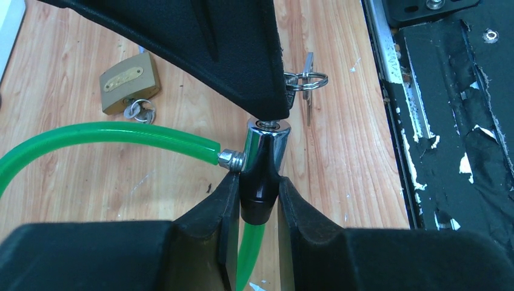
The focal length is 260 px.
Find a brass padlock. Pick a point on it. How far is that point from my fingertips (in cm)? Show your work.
Where the fingertips would meet: pixel (260, 180), depth ≈ 14.9 cm
Brass padlock: pixel (129, 81), depth ≈ 27.6 cm
Ahead = object depth - fingertip depth = 27.6 - 14.9 = 12.7 cm
Right of the fingertips ≈ -13.9 cm
Down from the fingertips ≈ -8.9 cm
Straight-line distance = √(ahead² + right² + down²) = √(12.7² + (-13.9)² + (-8.9)²) = 20.8 cm
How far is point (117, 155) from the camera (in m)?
0.276
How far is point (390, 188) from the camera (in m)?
0.198
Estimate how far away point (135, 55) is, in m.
0.288
